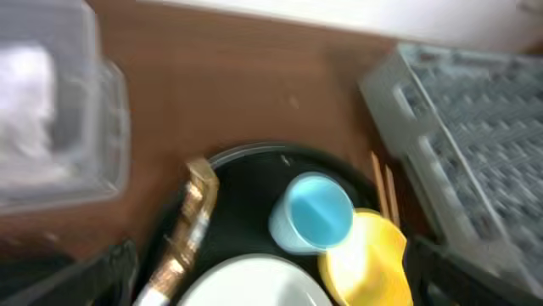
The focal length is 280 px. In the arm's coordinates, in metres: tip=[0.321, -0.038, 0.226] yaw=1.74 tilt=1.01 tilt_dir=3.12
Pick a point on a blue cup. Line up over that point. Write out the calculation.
Blue cup: at (312, 212)
Going straight down, the gripper lands at: (206, 290)
Error right in the picture ≈ 0.116 m
Error up in the picture ≈ 0.089 m
Picture right, in the arm's axes = (cos(yaw), sin(yaw)) = (cos(1.74), sin(1.74)) = (-0.168, 0.986)
Picture up, in the arm's axes = (-sin(yaw), cos(yaw)) = (-0.986, -0.168)
Move = error right × picture right + error up × picture up = 0.116 × (-0.168, 0.986) + 0.089 × (-0.986, -0.168) = (-0.107, 0.099) m
Goal = tip + move = (0.321, -0.038) + (-0.107, 0.099) = (0.214, 0.061) m
Length of the move = √((-0.107)² + 0.099²) = 0.146 m
Lined up to begin with (within 0.02 m)? 0.146 ≥ 0.02, so no
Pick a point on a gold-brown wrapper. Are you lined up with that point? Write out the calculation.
Gold-brown wrapper: at (191, 229)
Going straight down, the gripper lands at: (206, 290)
Error right in the picture ≈ -0.024 m
Error up in the picture ≈ 0.056 m
Picture right, in the arm's axes = (cos(yaw), sin(yaw)) = (cos(1.74), sin(1.74)) = (-0.168, 0.986)
Picture up, in the arm's axes = (-sin(yaw), cos(yaw)) = (-0.986, -0.168)
Move = error right × picture right + error up × picture up = -0.024 × (-0.168, 0.986) + 0.056 × (-0.986, -0.168) = (-0.051, -0.033) m
Goal = tip + move = (0.321, -0.038) + (-0.051, -0.033) = (0.270, -0.071) m
Length of the move = √((-0.051)² + (-0.033)²) = 0.061 m
Lined up (within 0.02 m)? 0.061 ≥ 0.02, so no
